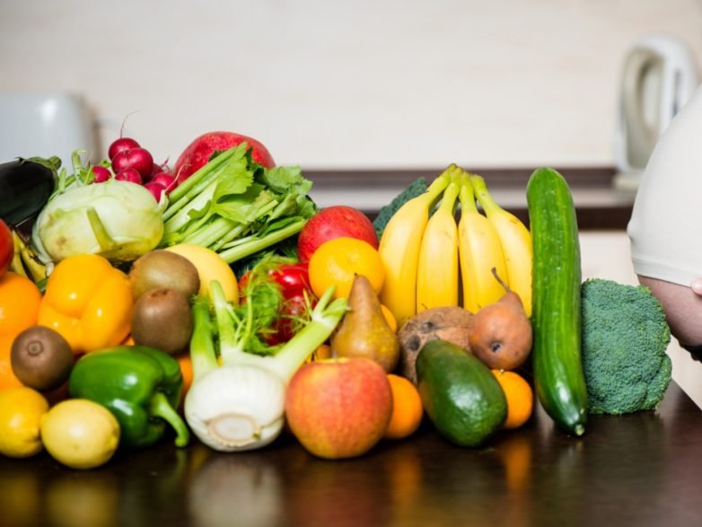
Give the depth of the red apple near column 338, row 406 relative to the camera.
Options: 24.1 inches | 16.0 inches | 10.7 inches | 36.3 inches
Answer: 36.3 inches
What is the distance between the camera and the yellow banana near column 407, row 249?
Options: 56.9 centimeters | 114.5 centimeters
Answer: 114.5 centimeters
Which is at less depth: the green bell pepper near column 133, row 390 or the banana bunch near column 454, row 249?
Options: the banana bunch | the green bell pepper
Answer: the green bell pepper
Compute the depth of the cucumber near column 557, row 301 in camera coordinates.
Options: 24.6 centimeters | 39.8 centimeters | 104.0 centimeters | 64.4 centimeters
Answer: 104.0 centimeters
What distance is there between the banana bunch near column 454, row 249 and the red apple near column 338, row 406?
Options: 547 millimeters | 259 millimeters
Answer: 259 millimeters
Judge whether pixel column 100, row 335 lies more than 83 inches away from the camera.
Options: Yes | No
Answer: No
